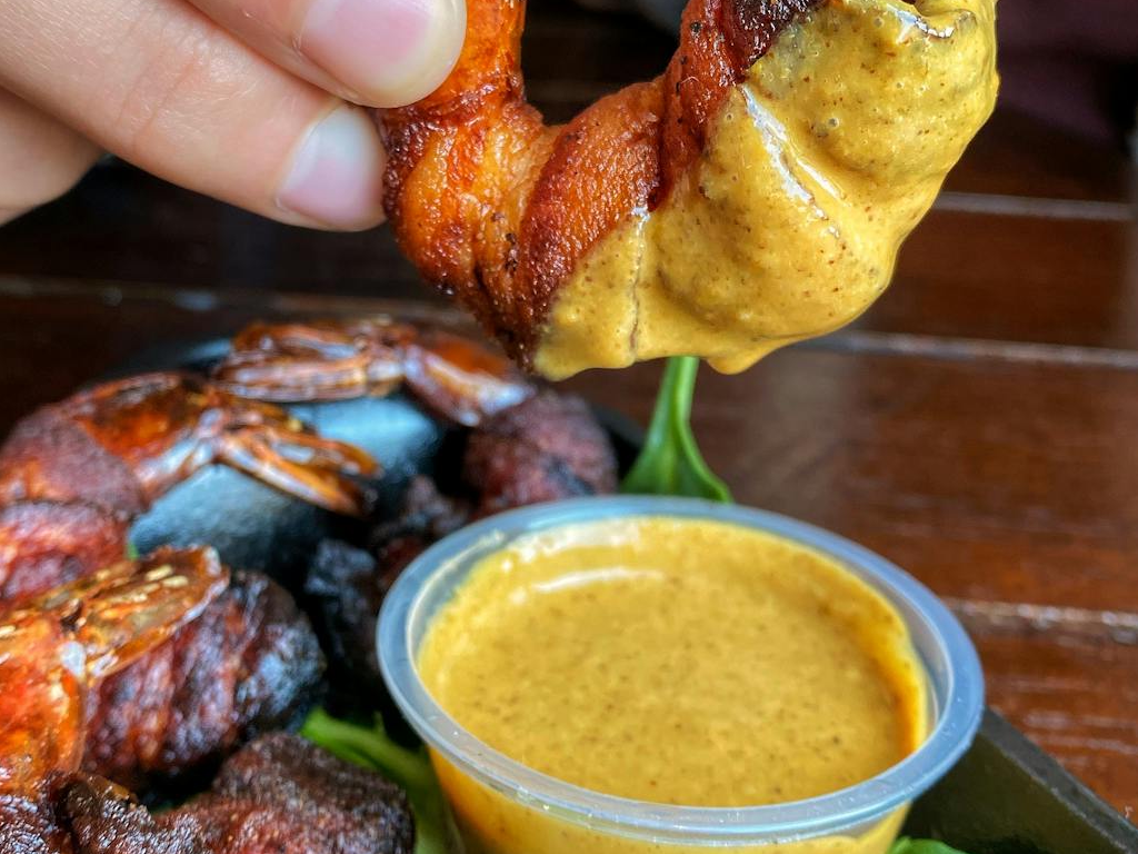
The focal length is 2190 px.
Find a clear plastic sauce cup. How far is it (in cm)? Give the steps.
Pixel: (667, 853)
Edges: (432, 758), (892, 833)
Size in pixels = sqrt((892 - 432)^2 + (833 - 758)^2) = 466 px
Physical size: about 5.2 cm
Distance from the camera = focal length * physical size / size in pixels = 2190 * 5.2 / 466 = 24.4 cm
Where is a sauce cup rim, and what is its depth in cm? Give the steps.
Pixel: (650, 815)
Edges: (376, 639), (976, 720)
Size in pixels = sqrt((976 - 376)^2 + (720 - 639)^2) = 605 px
Physical size: about 7.0 cm
Distance from the camera = focal length * physical size / size in pixels = 2190 * 7.0 / 605 = 25.3 cm
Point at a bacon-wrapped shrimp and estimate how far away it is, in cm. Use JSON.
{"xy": [740, 88], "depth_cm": 21.1}
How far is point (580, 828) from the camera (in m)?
0.238
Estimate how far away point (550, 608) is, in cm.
27.7
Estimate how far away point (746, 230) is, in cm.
21.5
